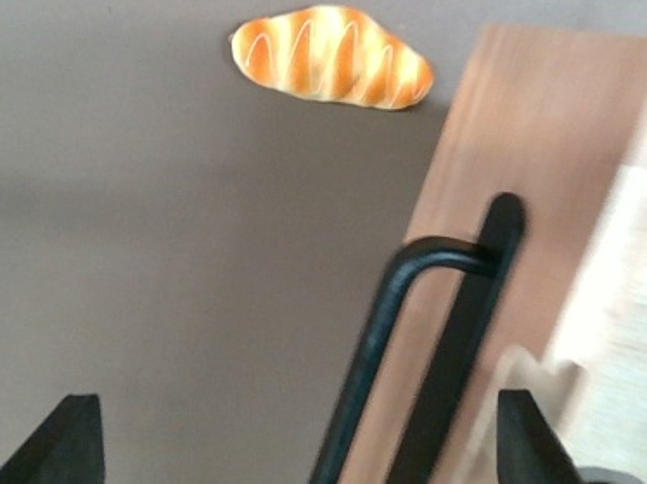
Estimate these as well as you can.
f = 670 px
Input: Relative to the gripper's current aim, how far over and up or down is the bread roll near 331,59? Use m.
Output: Right by 0.005 metres / up by 0.069 metres
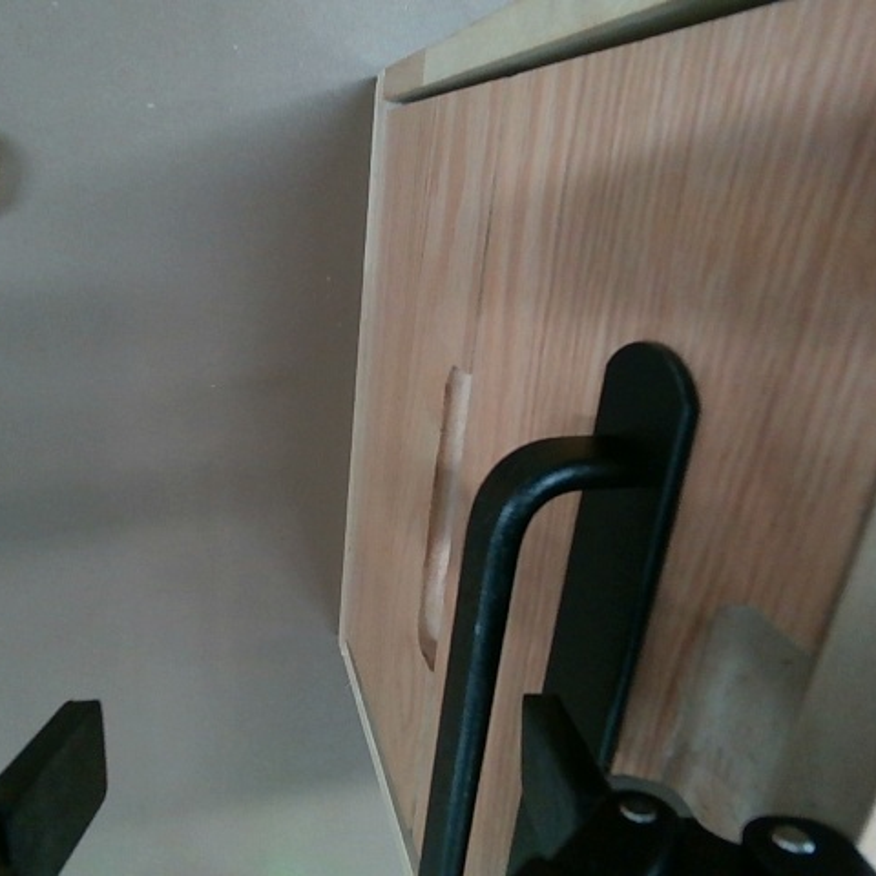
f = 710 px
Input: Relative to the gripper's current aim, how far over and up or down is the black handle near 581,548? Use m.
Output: Right by 0.064 metres / up by 0.028 metres
